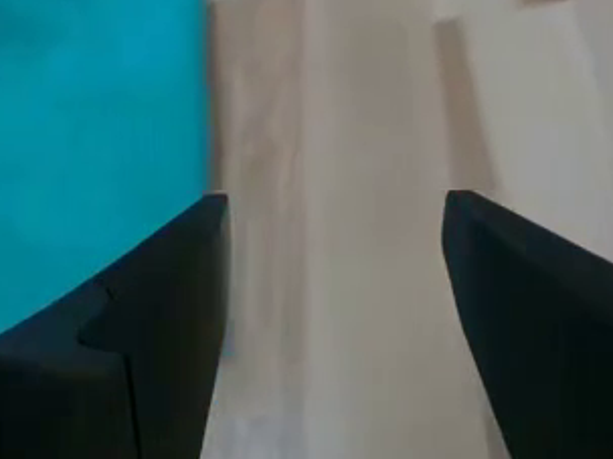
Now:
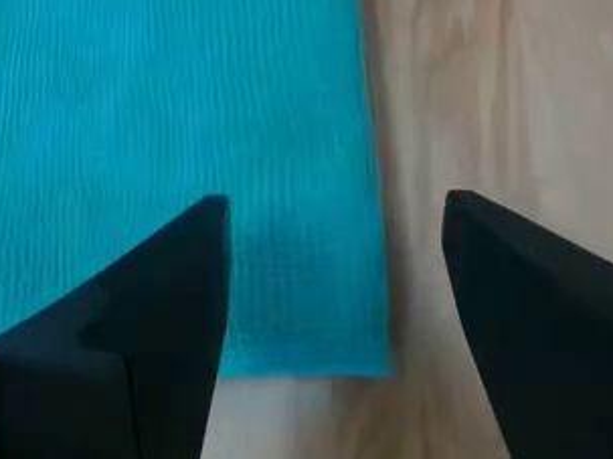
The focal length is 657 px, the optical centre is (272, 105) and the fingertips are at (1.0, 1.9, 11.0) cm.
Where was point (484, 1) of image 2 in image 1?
[286, 129]
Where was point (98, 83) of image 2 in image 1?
[26, 176]
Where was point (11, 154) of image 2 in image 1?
out of view
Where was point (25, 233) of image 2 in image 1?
out of view
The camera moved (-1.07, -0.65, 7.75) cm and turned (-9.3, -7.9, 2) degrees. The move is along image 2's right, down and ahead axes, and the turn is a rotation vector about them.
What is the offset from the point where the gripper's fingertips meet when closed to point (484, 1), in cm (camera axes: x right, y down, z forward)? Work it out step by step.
Same point in image 1: (286, 129)
Lens distortion: small
With the camera's turn undone = (286, 129) rotated by (9.3, 7.9, -2) degrees = (377, 19)
Parallax in x = 377 - 484 = -107 px
Pixels from centre = 377 - 272 = 105 px
Depth = (focal length * move right - pixels from centre * move ahead) / parallax = (657 * (-1.07) - 105 * 7.75) / (-107) = (-702.99 - 813.75) / (-107) = -1516.74 / (-107) = 14.2 cm
Right of the camera = (x - centre x) * depth / focal length = (484 - 272) * 14.2 / 657 = 4.6 cm
Down from the camera = (y - centre y) * depth / focal length = (1 - 105) * 14.2 / 657 = -2.2 cm
Offset = (right, down, depth) - fingertips = (4.6, -2.2, 14.2) - (1.0, 1.9, 11.0) = (3.6, -4.1, 3.2) cm
Between the fingers? no
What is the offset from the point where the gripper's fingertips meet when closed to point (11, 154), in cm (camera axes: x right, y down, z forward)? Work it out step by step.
Same point in image 1: out of view, so can't triangulate
Estimated depth: about 15.7 cm
Right of the camera = (x - centre x) * depth / focal length = (11 - 272) * 15.7 / 657 = -6.2 cm
Down from the camera = (y - centre y) * depth / focal length = (154 - 105) * 15.7 / 657 = 1.2 cm
Offset = (right, down, depth) - fingertips = (-6.2, 1.2, 15.7) - (1.0, 1.9, 11.0) = (-7.2, -0.7, 4.7) cm
Between the fingers? no
